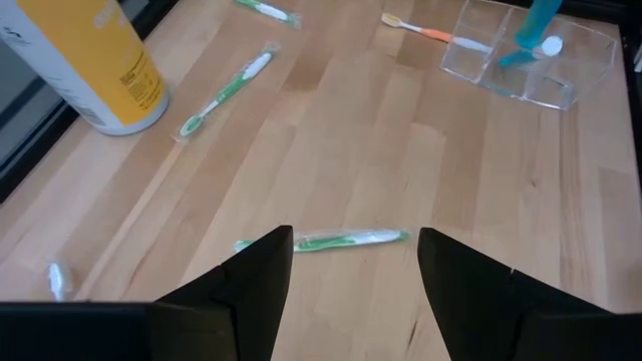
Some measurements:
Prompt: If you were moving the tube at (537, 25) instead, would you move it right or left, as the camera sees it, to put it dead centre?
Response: left

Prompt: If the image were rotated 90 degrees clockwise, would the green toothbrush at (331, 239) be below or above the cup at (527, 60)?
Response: above

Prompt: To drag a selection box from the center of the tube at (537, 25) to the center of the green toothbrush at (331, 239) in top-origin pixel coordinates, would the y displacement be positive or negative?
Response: positive

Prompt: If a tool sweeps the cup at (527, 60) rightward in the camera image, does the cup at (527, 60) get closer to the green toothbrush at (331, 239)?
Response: no

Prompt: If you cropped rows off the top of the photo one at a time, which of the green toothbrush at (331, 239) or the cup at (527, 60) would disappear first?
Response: the cup

